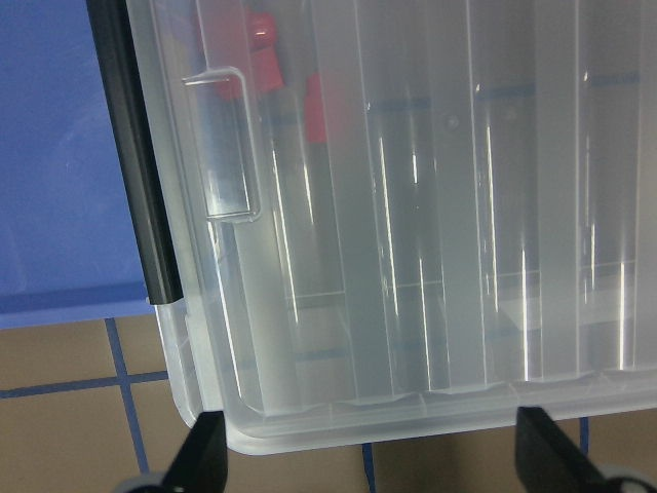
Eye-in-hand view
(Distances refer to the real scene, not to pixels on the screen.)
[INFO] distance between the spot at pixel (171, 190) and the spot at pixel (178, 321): 8.0cm
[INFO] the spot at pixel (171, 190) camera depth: 27.3cm
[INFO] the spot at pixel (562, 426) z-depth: 51.5cm
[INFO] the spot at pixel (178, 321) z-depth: 29.0cm
